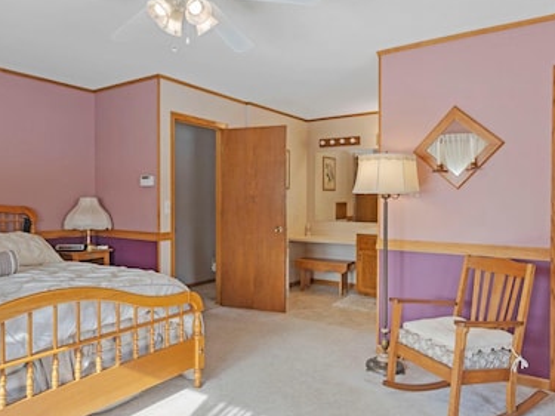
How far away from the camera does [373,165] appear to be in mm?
3074

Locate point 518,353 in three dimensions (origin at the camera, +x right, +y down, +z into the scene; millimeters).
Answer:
(1300, 785, 2476)

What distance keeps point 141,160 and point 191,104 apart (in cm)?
78

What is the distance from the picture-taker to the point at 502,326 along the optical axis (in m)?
2.36

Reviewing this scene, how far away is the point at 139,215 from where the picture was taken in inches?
172

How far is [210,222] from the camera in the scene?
245 inches

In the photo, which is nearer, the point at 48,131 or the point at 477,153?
the point at 477,153

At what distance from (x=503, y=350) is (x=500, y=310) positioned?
411 millimetres

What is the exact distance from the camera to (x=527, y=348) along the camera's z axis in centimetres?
300

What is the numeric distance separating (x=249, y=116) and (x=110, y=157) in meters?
1.71

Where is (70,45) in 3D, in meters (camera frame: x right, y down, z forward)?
(-1.58, -1.24, 3.34)

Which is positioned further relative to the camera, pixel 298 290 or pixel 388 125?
pixel 298 290

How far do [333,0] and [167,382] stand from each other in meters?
2.57

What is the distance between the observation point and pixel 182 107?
14.6ft

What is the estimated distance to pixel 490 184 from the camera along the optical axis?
123 inches

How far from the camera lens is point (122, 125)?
14.7 ft

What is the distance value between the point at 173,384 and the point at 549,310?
8.04ft

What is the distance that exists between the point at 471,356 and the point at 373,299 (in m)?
2.84

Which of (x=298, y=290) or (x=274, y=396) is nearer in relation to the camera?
(x=274, y=396)

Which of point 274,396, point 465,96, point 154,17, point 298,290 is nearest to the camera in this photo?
point 154,17

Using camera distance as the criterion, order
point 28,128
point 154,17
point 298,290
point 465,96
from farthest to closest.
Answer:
1. point 298,290
2. point 28,128
3. point 465,96
4. point 154,17

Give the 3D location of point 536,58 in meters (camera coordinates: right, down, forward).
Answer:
(1.66, -0.96, 2.97)

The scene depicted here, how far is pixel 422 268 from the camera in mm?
3398
